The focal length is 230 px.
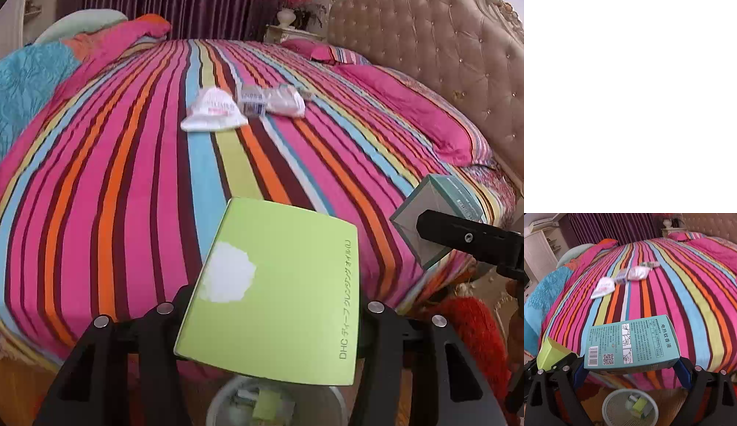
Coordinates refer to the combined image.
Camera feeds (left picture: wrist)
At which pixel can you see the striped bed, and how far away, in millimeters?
(123, 193), 199 millimeters

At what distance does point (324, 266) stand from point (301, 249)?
0.44 inches

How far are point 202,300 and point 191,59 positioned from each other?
0.804m

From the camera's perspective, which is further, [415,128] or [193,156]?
[415,128]

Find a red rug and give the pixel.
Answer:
(472, 325)

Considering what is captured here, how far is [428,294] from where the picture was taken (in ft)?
1.122

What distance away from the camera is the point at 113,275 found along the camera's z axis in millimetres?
151

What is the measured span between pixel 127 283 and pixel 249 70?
0.612 meters

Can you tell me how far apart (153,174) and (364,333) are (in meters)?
0.234

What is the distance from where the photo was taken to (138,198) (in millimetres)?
198

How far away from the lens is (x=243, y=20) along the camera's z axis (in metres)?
1.970

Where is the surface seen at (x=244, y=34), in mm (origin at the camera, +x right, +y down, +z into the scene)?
(-243, -2180, 2123)

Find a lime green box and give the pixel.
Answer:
(274, 292)

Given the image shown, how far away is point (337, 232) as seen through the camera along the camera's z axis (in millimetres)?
95

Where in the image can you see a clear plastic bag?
[285, 101]

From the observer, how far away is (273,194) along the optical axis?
22.9 cm

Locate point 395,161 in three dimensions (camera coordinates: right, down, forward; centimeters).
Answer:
(23.1, -8.9, 33.6)

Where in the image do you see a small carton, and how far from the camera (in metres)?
[249, 101], 0.323 metres

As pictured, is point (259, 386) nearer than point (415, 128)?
Yes

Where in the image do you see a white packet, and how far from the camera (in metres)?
[213,112], 0.276 metres

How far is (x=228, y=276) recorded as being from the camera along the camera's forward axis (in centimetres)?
7.8

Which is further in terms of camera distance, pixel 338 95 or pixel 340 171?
pixel 338 95

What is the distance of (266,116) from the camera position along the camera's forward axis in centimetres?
35.2
